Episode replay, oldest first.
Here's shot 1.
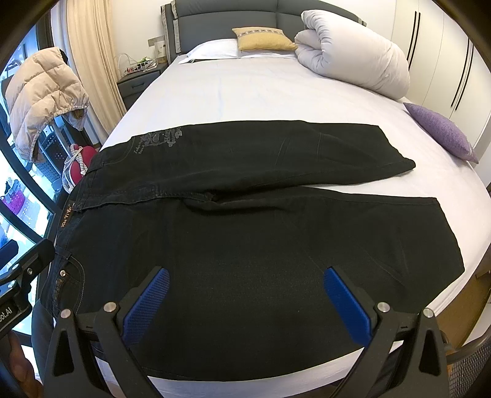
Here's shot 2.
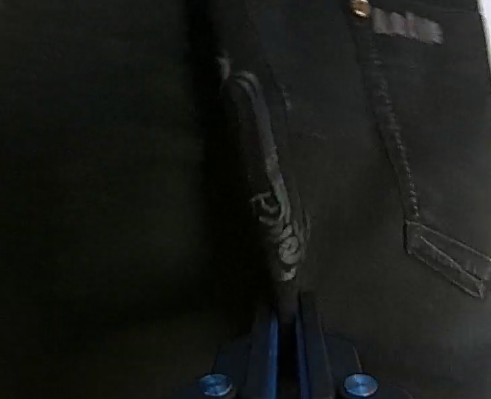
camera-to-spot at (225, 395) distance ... 8.0 centimeters
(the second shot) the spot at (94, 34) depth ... 15.2 centimeters
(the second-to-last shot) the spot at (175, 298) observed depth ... 16.3 centimeters
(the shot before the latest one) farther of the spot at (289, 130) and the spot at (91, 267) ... the spot at (289, 130)
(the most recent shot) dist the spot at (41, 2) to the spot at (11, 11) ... 1.5 centimeters
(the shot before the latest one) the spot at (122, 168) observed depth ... 27.1 centimeters
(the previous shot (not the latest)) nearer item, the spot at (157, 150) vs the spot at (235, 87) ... the spot at (157, 150)
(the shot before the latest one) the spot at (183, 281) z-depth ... 17.4 centimeters
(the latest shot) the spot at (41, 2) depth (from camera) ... 14.8 centimeters
